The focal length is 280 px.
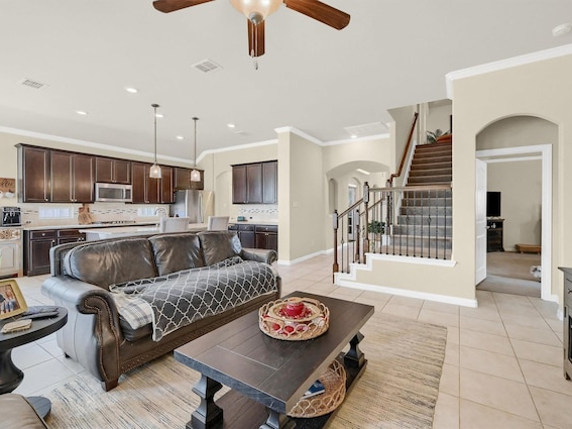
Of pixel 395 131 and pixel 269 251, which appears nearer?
pixel 269 251

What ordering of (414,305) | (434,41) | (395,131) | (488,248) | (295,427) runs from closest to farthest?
(295,427), (434,41), (414,305), (395,131), (488,248)

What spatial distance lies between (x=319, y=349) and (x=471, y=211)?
299 centimetres

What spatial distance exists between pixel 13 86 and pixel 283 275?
15.7 feet

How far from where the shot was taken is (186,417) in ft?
5.67

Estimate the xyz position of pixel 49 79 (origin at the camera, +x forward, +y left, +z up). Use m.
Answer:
(3.68, 3.01, 1.72)

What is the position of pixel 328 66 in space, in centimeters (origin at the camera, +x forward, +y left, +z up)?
(337, -51, 178)

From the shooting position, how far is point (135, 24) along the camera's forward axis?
8.59 feet

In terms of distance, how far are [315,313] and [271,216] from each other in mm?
5648

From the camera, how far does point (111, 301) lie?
203cm

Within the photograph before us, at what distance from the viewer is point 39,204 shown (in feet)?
19.4

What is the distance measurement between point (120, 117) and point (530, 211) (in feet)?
32.3

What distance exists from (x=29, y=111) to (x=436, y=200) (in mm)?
7283

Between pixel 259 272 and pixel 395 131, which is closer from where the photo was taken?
pixel 259 272

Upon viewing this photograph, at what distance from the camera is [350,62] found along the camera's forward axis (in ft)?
10.7

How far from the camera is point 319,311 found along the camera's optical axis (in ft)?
6.01

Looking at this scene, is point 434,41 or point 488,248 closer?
point 434,41

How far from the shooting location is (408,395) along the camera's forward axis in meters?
1.89

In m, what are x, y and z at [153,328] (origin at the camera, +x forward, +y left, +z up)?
(2.17, 1.00, -0.87)

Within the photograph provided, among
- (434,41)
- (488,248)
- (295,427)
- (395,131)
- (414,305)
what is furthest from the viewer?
(488,248)

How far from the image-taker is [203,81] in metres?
3.78

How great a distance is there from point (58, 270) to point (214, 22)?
2.56m

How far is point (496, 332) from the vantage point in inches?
109
